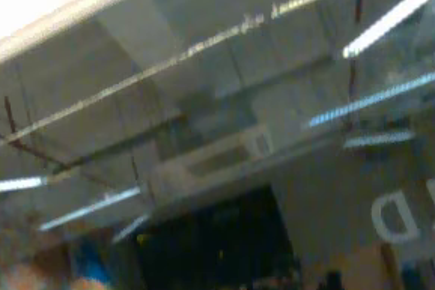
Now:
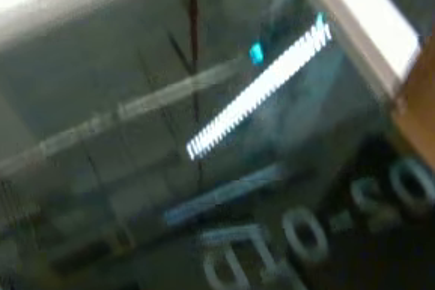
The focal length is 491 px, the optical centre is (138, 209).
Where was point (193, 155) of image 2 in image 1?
[347, 54]
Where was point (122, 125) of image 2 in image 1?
[273, 27]
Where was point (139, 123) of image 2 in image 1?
[290, 23]
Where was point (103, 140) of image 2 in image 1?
[250, 42]
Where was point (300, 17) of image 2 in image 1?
out of view
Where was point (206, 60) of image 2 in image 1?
out of view
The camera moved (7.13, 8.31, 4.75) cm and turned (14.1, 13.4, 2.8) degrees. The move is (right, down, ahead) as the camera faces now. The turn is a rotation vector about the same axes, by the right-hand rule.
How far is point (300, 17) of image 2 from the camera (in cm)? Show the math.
Match in image 1: out of view, so can't triangulate
Depth by eye ~ 117.2 cm
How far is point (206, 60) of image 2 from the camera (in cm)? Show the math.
Match in image 1: out of view, so can't triangulate
Depth by eye ~ 142.6 cm
